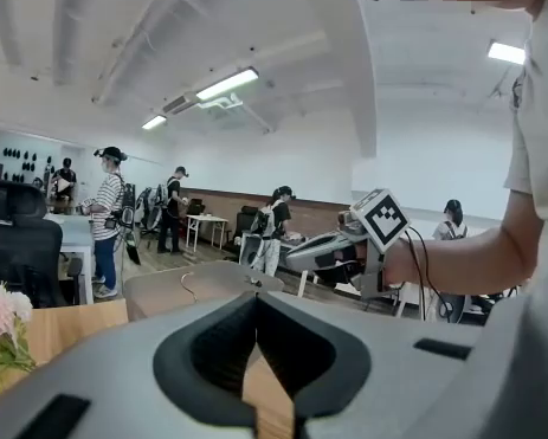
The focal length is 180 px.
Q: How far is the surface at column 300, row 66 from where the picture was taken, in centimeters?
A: The camera is 214.8 centimeters from the surface at column 300, row 66.
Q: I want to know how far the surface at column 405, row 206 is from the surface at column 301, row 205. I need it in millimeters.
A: Around 1751 millimeters.
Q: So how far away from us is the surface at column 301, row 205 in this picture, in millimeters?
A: I'd estimate 3374 millimeters.
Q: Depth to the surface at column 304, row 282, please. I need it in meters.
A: Somewhere near 2.518 meters.
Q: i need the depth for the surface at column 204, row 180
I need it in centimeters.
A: Roughly 439.8 centimeters from the viewpoint.
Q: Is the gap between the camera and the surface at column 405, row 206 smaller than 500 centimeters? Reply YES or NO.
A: YES
